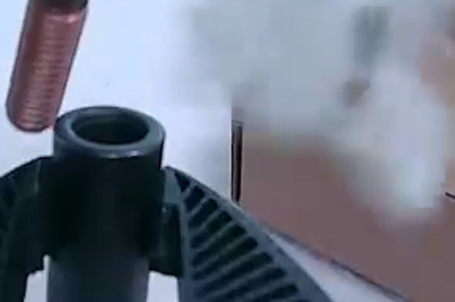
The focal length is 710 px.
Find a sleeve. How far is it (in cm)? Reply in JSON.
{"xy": [101, 238], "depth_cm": 12.3}
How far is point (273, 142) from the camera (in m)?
0.202
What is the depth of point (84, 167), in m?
0.118
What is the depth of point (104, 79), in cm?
30.3
